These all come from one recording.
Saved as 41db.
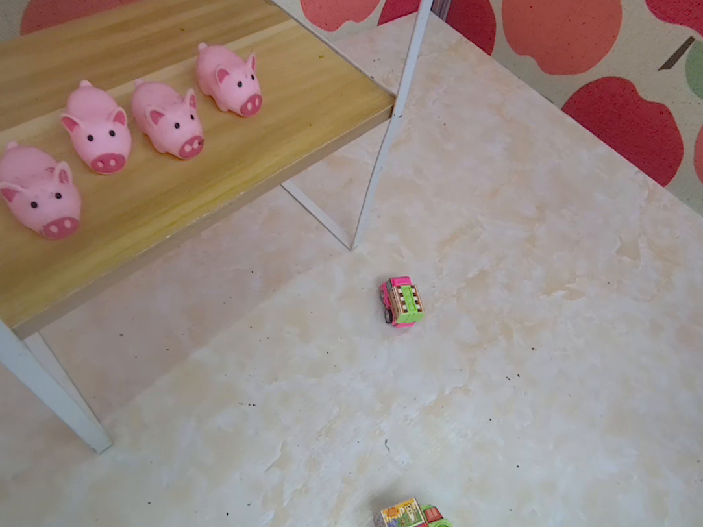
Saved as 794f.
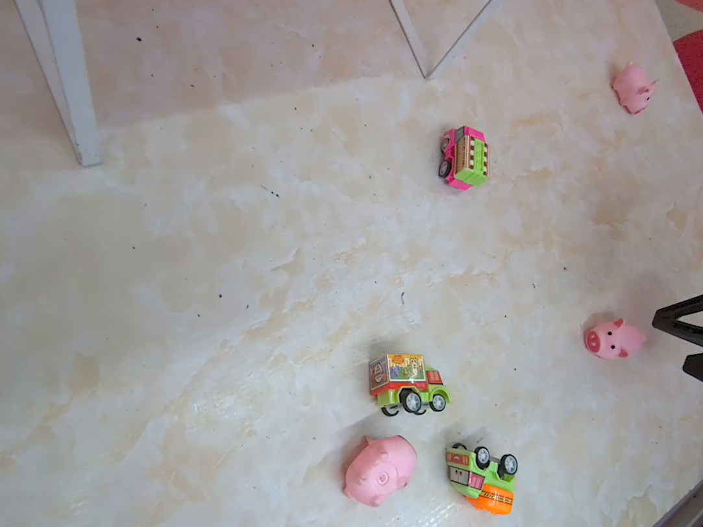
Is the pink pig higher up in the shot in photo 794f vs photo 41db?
No
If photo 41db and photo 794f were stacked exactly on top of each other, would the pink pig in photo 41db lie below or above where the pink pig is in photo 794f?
Above
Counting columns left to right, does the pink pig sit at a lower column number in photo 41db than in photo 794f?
Yes
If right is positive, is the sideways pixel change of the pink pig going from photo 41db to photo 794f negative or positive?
Positive
